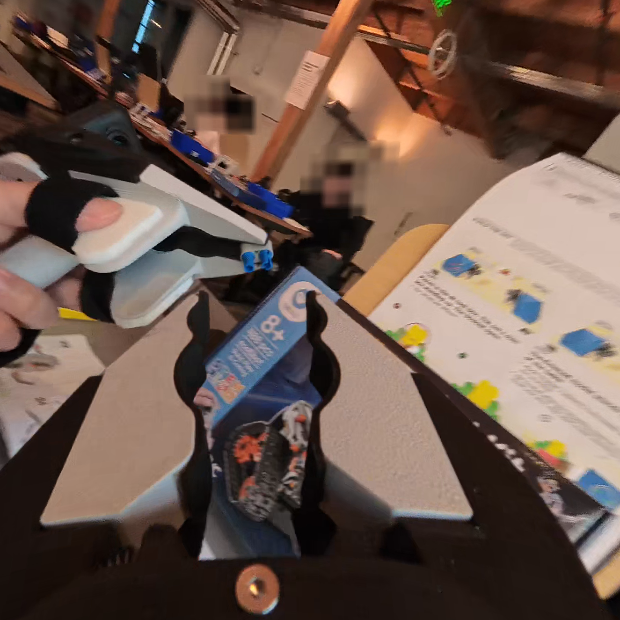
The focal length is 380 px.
### How much farther than the blue box at (259,407) is the spot at pixel (71,84) from the camera, in centimeters? Reply in plain English.
Subtracting the depth of the blue box at (259,407) from that of the spot at pixel (71,84) gives 404.3 centimeters.

### Camera-to-spot at pixel (346,317) range, in centimeters? Reply in plain English.
The camera depth at the spot at pixel (346,317) is 11.8 centimeters.

### What's the camera's distance to the spot at pixel (526,420), in centimeters? Reply in plain English.
Measured from the camera, the spot at pixel (526,420) is 37.3 centimeters away.

### What's the camera depth reading for the spot at pixel (565,382), in centimeters? Reply in plain English.
The range from the camera to the spot at pixel (565,382) is 37.3 centimeters.

### what is distance of the spot at pixel (262,525) to the camera
Report lengths in centimeters. Reply in plain English.
In this image, the depth of the spot at pixel (262,525) is roughly 31.8 centimeters.

